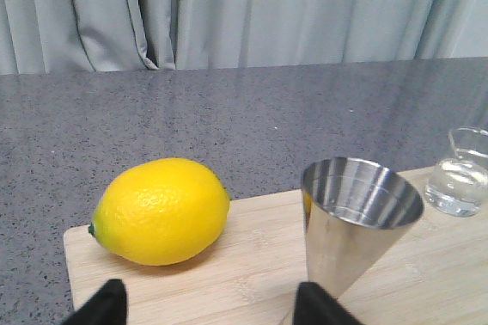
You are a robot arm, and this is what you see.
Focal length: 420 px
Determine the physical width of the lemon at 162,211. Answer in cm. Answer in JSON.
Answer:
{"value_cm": 7.4}
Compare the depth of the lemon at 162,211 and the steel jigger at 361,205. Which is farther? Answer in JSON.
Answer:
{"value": "lemon"}
